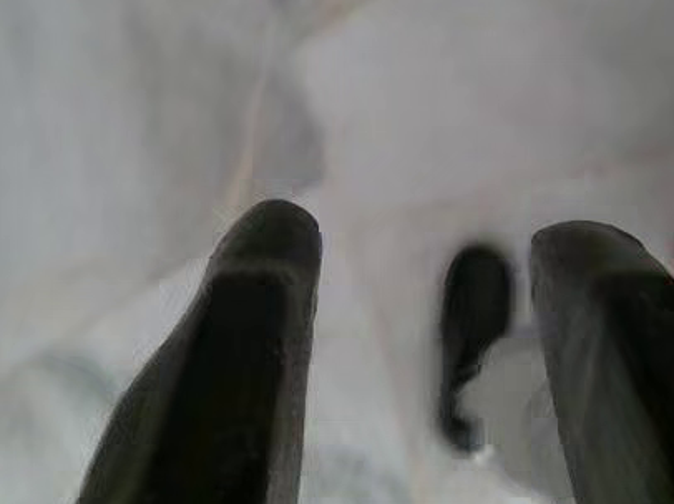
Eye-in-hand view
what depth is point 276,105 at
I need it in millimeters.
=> 647 mm
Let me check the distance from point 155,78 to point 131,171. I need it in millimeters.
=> 92 mm
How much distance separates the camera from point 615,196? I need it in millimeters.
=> 638 mm
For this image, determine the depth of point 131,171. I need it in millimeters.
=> 655 mm
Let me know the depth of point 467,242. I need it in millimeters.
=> 641 mm
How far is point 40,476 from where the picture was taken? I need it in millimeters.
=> 669 mm
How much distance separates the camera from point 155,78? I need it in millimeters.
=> 651 mm
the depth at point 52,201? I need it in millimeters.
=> 659 mm
